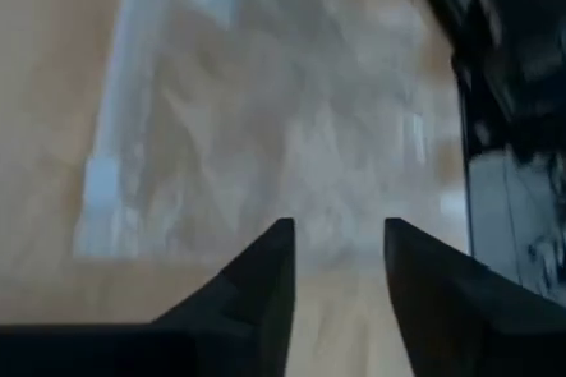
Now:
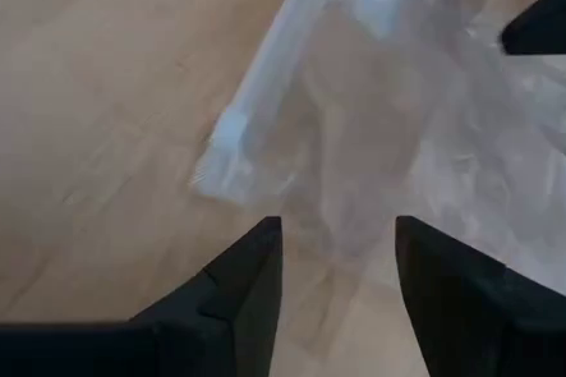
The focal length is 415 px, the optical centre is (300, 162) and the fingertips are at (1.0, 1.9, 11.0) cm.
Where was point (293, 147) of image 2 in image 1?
[171, 169]
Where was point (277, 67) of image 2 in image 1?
[134, 89]
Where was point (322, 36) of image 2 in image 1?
[167, 38]
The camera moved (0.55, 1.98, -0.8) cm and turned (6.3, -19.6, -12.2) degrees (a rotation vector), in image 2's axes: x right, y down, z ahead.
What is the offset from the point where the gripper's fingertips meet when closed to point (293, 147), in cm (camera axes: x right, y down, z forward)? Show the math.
Match in image 1: (171, 169)
Lens distortion: small
With the camera's turn undone = (171, 169) rotated by (-6.3, 19.6, 12.2) degrees = (312, 202)
Parallax in y = 202 - 147 = 55 px
Pixels from centre = 202 - 162 = 40 px
Depth = (focal length * move down - pixels from centre * move ahead) / parallax = (415 * 1.98 - 40 * (-0.8)) / 55 = (821.7 - (-32)) / 55 = 853.7 / 55 = 15.5 cm
Right of the camera = (x - centre x) * depth / focal length = (293 - 300) * 15.5 / 415 = -0.3 cm
Down from the camera = (y - centre y) * depth / focal length = (147 - 162) * 15.5 / 415 = -0.6 cm
Offset = (right, down, depth) - fingertips = (-0.3, -0.6, 15.5) - (1.0, 1.9, 11.0) = (-1.3, -2.5, 4.5) cm
Would the fingertips close on that exact spot? no
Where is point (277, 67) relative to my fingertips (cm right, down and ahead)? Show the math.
Match in image 1: (134, 89)
Lens distortion: small
With the camera's turn undone = (134, 89) rotated by (-6.3, 19.6, 12.2) degrees = (297, 122)
Parallax in y = 122 - 67 = 55 px
Pixels from centre = 122 - 162 = -40 px
Depth = (focal length * move down - pixels from centre * move ahead) / parallax = (415 * 1.98 - (-40) * (-0.8)) / 55 = (821.7 - 32) / 55 = 789.7 / 55 = 14.4 cm
Right of the camera = (x - centre x) * depth / focal length = (277 - 300) * 14.4 / 415 = -0.8 cm
Down from the camera = (y - centre y) * depth / focal length = (67 - 162) * 14.4 / 415 = -3.3 cm
Offset = (right, down, depth) - fingertips = (-0.8, -3.3, 14.4) - (1.0, 1.9, 11.0) = (-1.8, -5.2, 3.4) cm
Would the fingertips close on that exact spot? no
